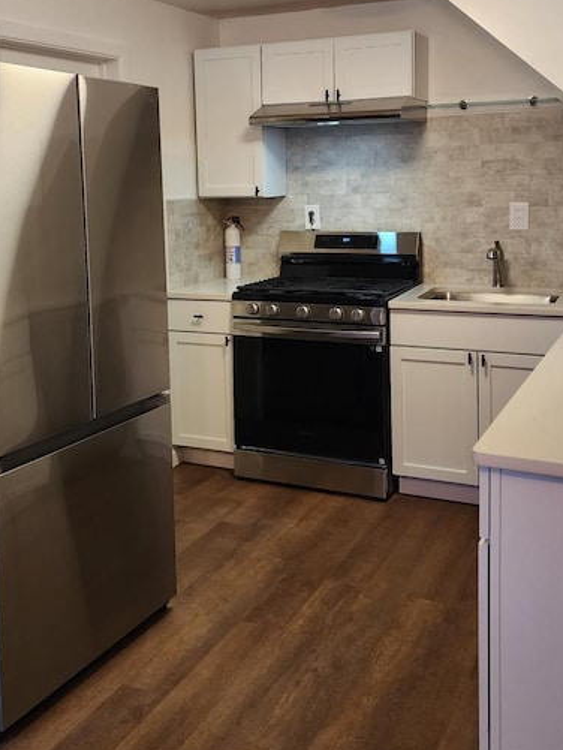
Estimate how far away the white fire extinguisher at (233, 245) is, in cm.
462.1
